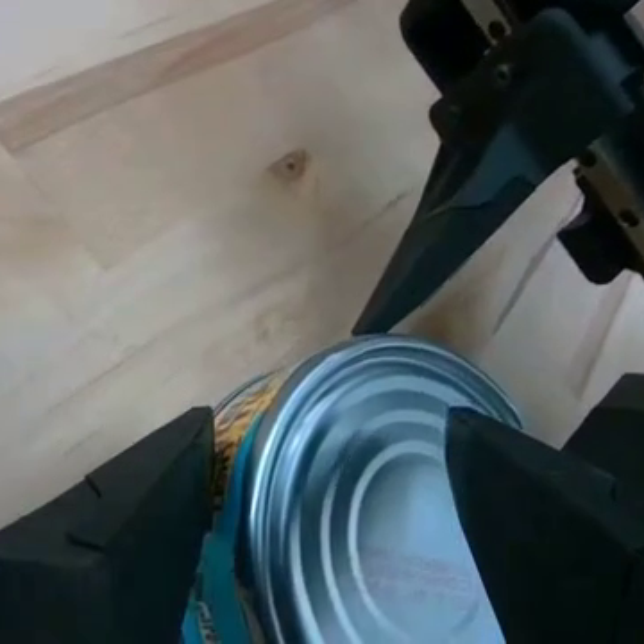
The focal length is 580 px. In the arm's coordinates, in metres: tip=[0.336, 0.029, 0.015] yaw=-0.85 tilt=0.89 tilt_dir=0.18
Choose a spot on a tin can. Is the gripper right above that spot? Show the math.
Tin can: pixel (358, 573)
Spot straight below the gripper: (335, 428)
Offset right in the image ~ 0.006 m
Offset up in the image ~ -0.025 m
Image right, in the arm's axes = (cos(yaw), sin(yaw)) = (cos(-0.85), sin(-0.85)) = (0.660, -0.751)
Image up, in the arm's axes = (-sin(yaw), cos(yaw)) = (0.751, 0.660)
Move = offset right * image right + offset up * image up = 0.006 * (0.660, -0.751) + (-0.025) * (0.751, 0.660) = (-0.015, -0.021) m
Target = tip + move = (0.336, 0.029) + (-0.015, -0.021) = (0.321, 0.008) m
Length of the move = sqrt((-0.015)**2 + (-0.021)**2) = 0.026 m
Lined up (within 0.02 m)? 0.026 >= 0.02, so no
